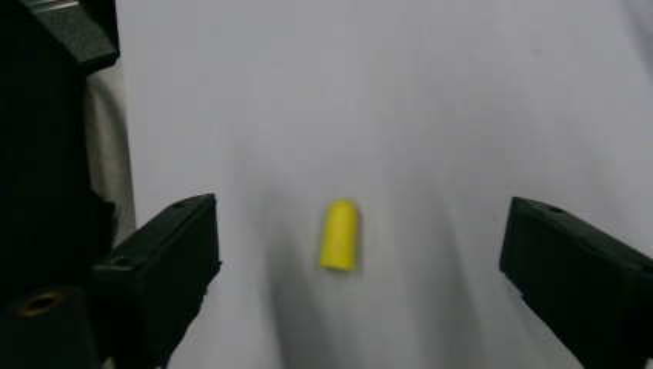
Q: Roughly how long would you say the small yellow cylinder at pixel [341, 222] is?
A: 2.3 centimeters.
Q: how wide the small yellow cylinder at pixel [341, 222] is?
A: 1.1 centimeters.
